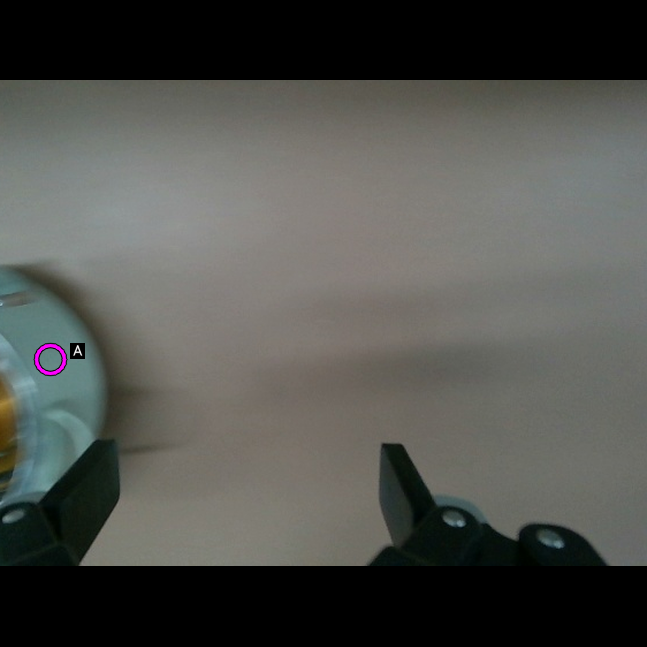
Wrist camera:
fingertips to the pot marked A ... 28.2 centimetres
